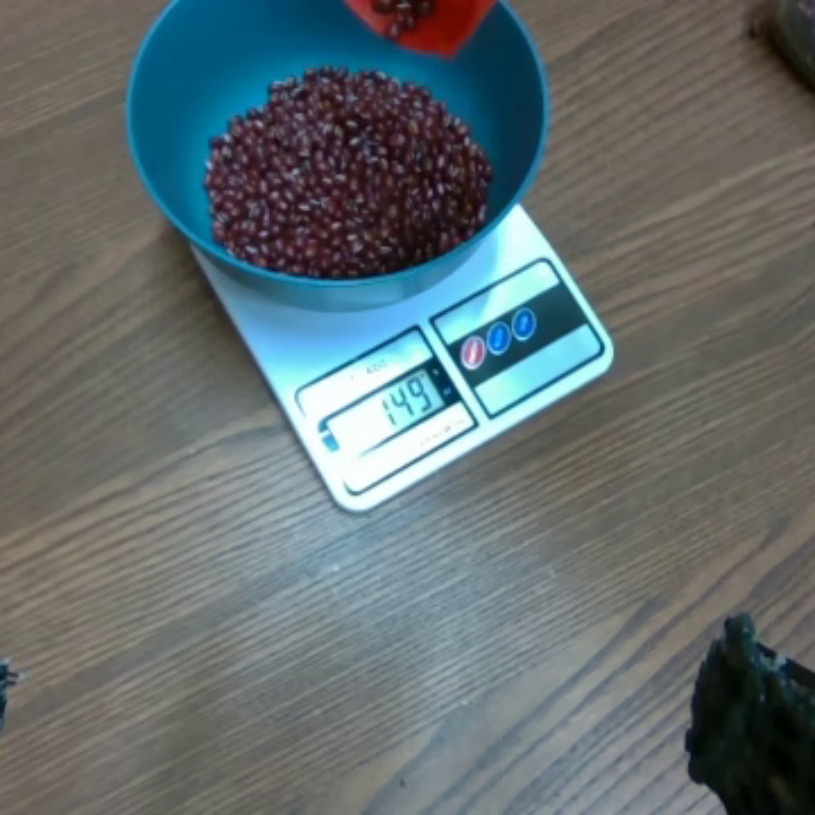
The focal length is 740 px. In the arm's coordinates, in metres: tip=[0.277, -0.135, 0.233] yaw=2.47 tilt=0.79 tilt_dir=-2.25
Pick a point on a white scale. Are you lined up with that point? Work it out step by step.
White scale: pixel (410, 376)
Spot straight below the gripper: (353, 665)
Gap right in the image: about 0.025 m
Gap up in the image: about 0.127 m
Image right, in the arm's axes = (cos(yaw), sin(yaw)) = (cos(2.47), sin(2.47)) = (-0.783, 0.622)
Image up, in the arm's axes = (-sin(yaw), cos(yaw)) = (-0.622, -0.783)
Move = gap right * image right + gap up * image up = 0.025 * (-0.783, 0.622) + 0.127 * (-0.622, -0.783) = (-0.099, -0.084) m
Target = tip + move = (0.277, -0.135) + (-0.099, -0.084) = (0.178, -0.219) m
Length of the move = sqrt((-0.099)^2 + (-0.084)^2) = 0.130 m
Lined up (within 0.02 m)? 0.130 >= 0.02, so no
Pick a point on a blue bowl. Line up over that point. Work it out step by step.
Blue bowl: pixel (225, 46)
Spot straight below the gripper: (353, 665)
Gap right in the image: about -0.061 m
Gap up in the image: about 0.267 m
Image right, in the arm's axes = (cos(yaw), sin(yaw)) = (cos(2.47), sin(2.47)) = (-0.783, 0.622)
Image up, in the arm's axes = (-sin(yaw), cos(yaw)) = (-0.622, -0.783)
Move = gap right * image right + gap up * image up = -0.061 * (-0.783, 0.622) + 0.267 * (-0.622, -0.783) = (-0.118, -0.247) m
Target = tip + move = (0.277, -0.135) + (-0.118, -0.247) = (0.159, -0.382) m
Length of the move = sqrt((-0.118)^2 + (-0.247)^2) = 0.274 m
Already lined up (within 0.02 m)? 0.274 >= 0.02, so no
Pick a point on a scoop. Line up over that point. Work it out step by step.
Scoop: pixel (444, 44)
Spot straight below the gripper: (353, 665)
Gap right in the image: about 0.027 m
Gap up in the image: about 0.190 m
Image right, in the arm's axes = (cos(yaw), sin(yaw)) = (cos(2.47), sin(2.47)) = (-0.783, 0.622)
Image up, in the arm's axes = (-sin(yaw), cos(yaw)) = (-0.622, -0.783)
Move = gap right * image right + gap up * image up = 0.027 * (-0.783, 0.622) + 0.190 * (-0.622, -0.783) = (-0.139, -0.132) m
Target = tip + move = (0.277, -0.135) + (-0.139, -0.132) = (0.138, -0.267) m
Length of the move = sqrt((-0.139)^2 + (-0.132)^2) = 0.192 m
Already lined up (within 0.02 m)? 0.192 >= 0.02, so no
